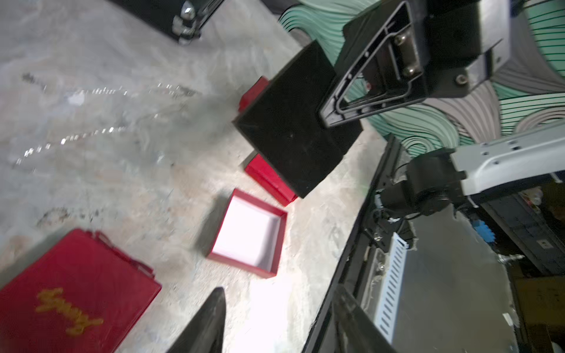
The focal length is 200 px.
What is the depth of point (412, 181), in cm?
35.5
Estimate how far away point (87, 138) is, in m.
0.22
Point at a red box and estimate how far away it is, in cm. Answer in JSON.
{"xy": [250, 237], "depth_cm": 26.6}
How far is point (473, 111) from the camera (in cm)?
52.7
